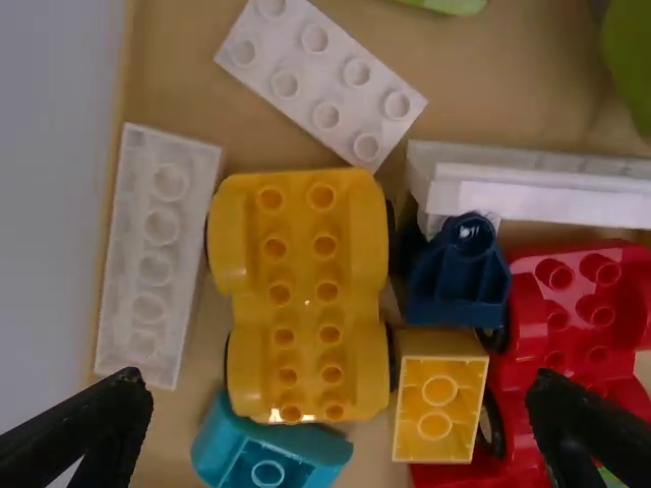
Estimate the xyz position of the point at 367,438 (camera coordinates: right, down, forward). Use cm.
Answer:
(1.6, 8.9, 18.5)

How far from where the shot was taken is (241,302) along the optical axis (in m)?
0.142

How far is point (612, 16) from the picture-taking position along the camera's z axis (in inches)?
4.54

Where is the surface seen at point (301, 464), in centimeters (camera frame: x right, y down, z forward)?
(-1.4, 9.1, 16.5)

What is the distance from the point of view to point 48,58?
13.7 centimetres

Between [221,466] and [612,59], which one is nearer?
[612,59]

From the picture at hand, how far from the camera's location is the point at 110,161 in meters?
0.143

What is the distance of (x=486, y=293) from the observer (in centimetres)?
13.1

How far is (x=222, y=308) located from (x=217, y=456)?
0.060 metres

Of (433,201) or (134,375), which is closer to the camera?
(134,375)

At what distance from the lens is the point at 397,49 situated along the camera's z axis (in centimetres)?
13.7

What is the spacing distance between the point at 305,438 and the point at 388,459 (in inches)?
1.80

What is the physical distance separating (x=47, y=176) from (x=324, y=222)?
0.353 ft

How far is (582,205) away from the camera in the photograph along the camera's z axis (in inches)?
4.53

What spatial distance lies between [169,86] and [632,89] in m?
0.150

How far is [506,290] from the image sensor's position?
128 mm

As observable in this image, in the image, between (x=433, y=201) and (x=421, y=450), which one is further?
(x=421, y=450)

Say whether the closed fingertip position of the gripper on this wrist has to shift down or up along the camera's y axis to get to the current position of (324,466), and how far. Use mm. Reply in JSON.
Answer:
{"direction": "down", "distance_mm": 54}

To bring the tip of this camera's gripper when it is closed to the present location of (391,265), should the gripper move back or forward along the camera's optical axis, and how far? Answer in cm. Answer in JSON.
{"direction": "forward", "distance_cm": 4.2}

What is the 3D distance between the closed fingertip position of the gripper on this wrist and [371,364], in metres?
0.050

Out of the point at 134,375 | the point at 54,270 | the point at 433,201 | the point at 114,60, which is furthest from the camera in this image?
the point at 54,270

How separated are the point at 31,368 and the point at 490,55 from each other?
22.5 centimetres

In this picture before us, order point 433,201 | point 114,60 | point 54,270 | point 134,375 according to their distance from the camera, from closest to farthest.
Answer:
point 134,375 → point 433,201 → point 114,60 → point 54,270

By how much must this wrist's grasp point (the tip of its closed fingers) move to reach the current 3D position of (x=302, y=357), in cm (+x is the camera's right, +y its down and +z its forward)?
(-1.2, 0.6, 5.2)

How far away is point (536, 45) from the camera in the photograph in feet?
0.449

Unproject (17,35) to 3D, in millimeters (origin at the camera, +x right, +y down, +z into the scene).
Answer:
(-108, -73, 135)

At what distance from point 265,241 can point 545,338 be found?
10.2 centimetres
